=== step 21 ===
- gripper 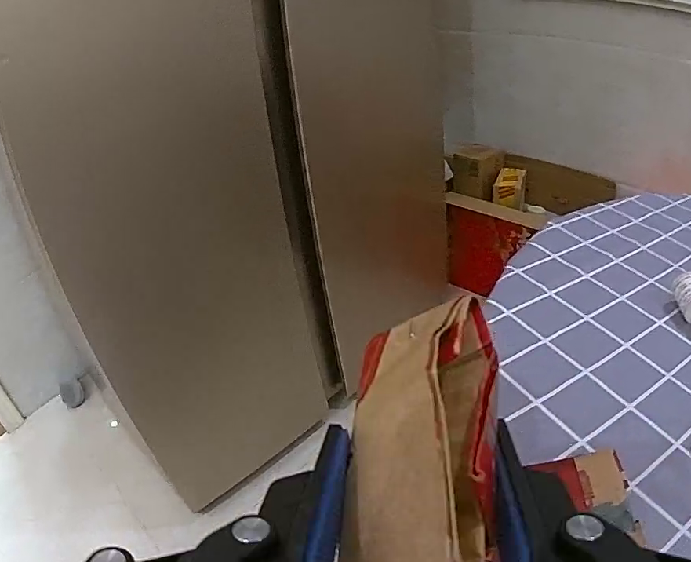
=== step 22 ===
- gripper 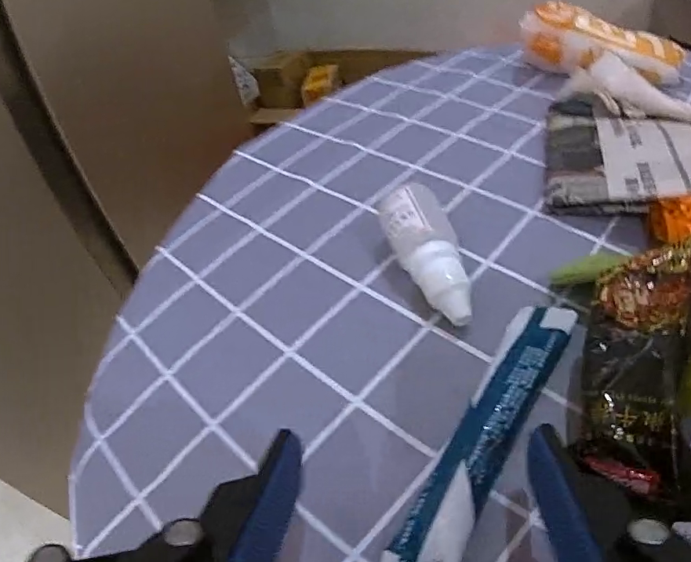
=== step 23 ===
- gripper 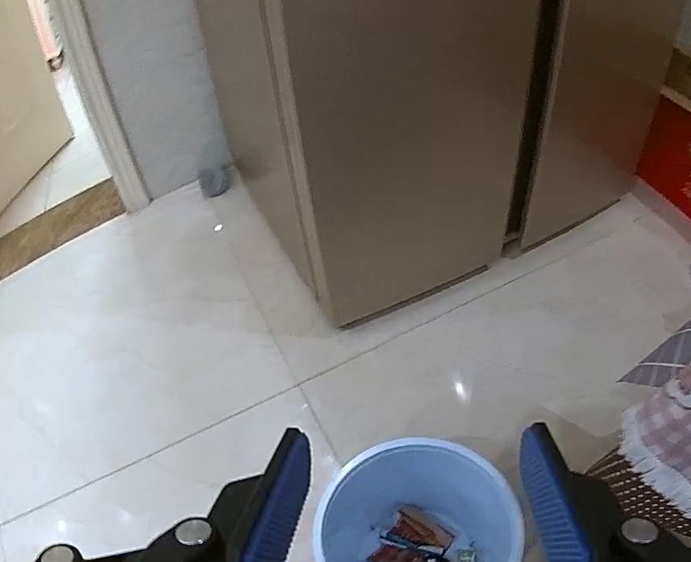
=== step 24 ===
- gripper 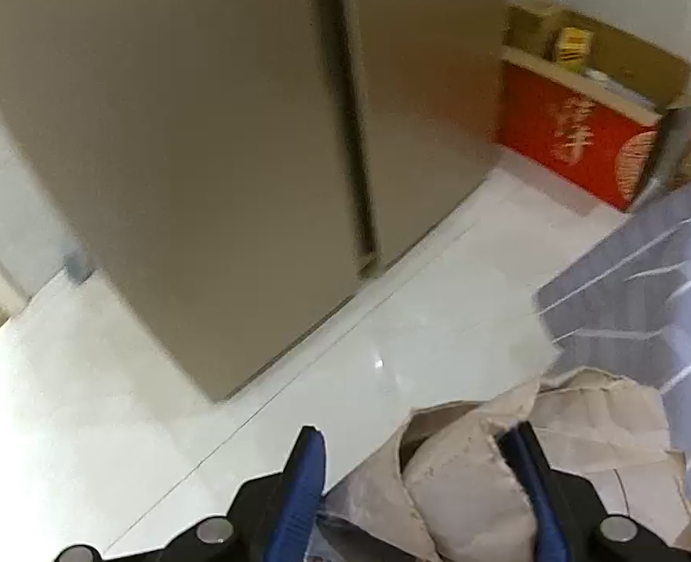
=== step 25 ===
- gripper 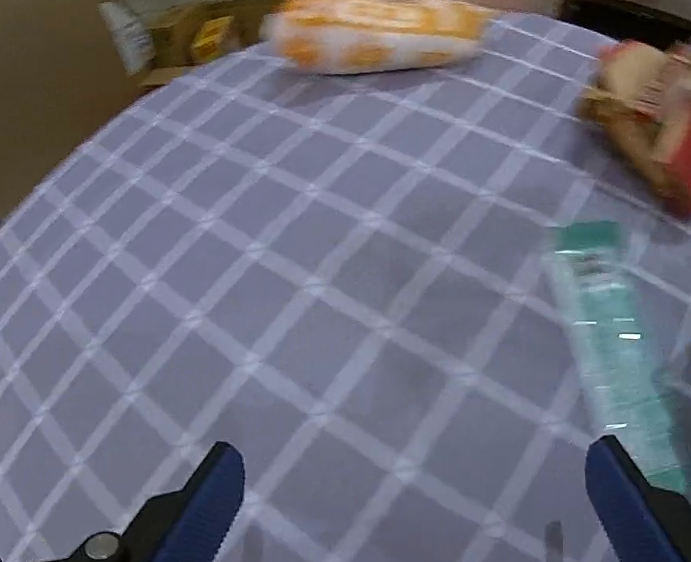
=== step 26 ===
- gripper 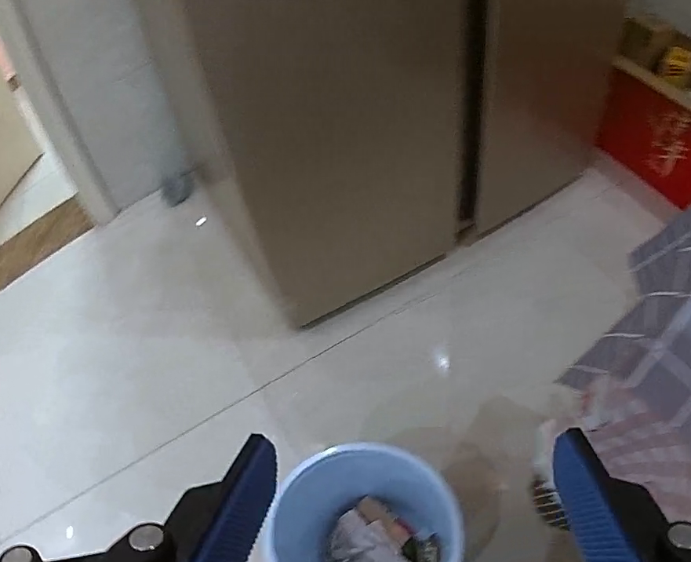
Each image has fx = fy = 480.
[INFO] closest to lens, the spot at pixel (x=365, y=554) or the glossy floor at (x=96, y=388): the spot at pixel (x=365, y=554)
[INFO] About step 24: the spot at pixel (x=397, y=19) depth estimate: 0.682 meters
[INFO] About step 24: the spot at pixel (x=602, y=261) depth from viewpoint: 0.399 meters
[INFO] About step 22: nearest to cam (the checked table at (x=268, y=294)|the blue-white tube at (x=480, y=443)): the blue-white tube
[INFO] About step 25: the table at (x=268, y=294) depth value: 0.187 meters
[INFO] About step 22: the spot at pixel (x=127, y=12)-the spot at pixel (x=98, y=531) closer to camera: the spot at pixel (x=98, y=531)
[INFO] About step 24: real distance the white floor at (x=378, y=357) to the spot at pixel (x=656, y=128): 0.817 meters
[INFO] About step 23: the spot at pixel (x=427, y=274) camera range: 0.984 meters
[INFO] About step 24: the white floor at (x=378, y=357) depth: 0.986 meters
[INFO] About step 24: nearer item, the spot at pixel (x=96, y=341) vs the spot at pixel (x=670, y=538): the spot at pixel (x=670, y=538)
